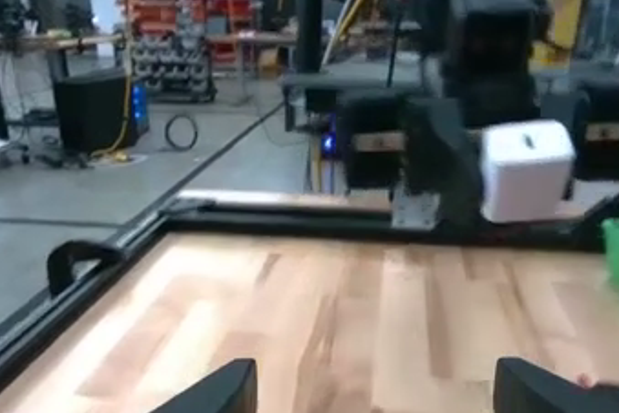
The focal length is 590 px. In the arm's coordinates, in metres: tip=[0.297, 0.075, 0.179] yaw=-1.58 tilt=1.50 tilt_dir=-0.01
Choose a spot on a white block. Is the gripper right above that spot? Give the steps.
White block: at (526, 148)
Where the gripper would land: below the image
Gap right in the image ≈ 0.085 m
Gap up in the image ≈ 0.193 m
Image right, in the arm's axes = (cos(yaw), sin(yaw)) = (cos(-1.58), sin(-1.58)) = (-0.009, -1.000)
Image up, in the arm's axes = (-sin(yaw), cos(yaw)) = (1.000, -0.009)
Move = gap right × image right + gap up × image up = 0.085 × (-0.009, -1.000) + 0.193 × (1.000, -0.009) = (0.192, -0.087) m
Target = tip + move = (0.297, 0.075) + (0.192, -0.087) = (0.489, -0.012) m
Length of the move = √(0.192² + (-0.087)²) = 0.211 m
Lined up (within 0.02 m)? 0.211 ≥ 0.02, so no
